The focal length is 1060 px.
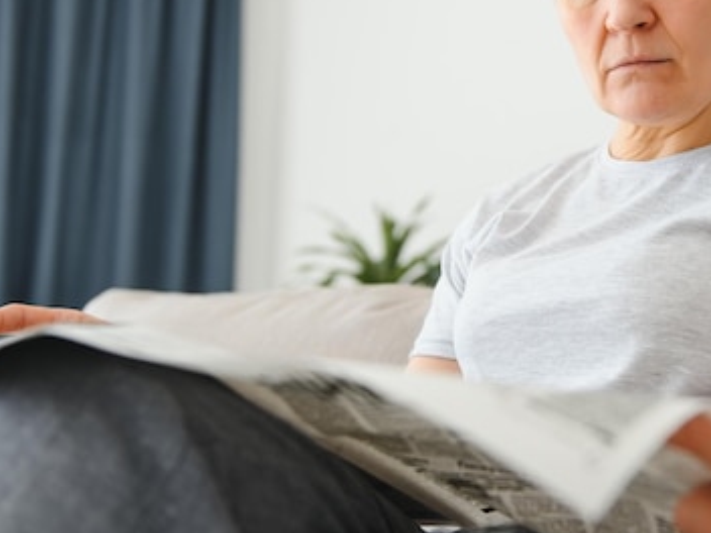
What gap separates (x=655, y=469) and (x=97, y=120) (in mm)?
3416

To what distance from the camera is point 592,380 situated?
34.1 inches

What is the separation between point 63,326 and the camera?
1.89 feet

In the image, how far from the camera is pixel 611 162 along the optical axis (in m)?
1.07

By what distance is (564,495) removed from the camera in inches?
15.3

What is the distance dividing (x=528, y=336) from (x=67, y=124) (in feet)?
9.66

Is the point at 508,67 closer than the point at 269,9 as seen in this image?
Yes

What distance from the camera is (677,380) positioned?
817mm

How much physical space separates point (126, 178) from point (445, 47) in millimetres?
1179

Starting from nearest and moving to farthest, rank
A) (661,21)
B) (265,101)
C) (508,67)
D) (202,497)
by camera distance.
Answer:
1. (202,497)
2. (661,21)
3. (508,67)
4. (265,101)

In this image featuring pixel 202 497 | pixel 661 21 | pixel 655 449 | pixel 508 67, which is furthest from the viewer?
pixel 508 67

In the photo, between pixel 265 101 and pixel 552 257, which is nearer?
pixel 552 257

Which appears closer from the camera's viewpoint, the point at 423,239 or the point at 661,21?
the point at 661,21

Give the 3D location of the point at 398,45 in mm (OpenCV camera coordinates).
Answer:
(153, -783, 3712)

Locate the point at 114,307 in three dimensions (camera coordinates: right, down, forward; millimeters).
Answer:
(-437, 74, 1985)

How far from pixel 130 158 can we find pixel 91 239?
30 centimetres

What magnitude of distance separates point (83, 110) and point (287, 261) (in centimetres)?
92

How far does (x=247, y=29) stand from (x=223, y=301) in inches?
98.0

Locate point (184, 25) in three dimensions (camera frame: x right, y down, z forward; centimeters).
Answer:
(-61, -87, 386)

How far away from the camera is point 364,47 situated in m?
3.83

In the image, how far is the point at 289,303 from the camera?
175 centimetres

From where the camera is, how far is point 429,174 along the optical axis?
11.8 feet

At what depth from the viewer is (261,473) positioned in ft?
2.05
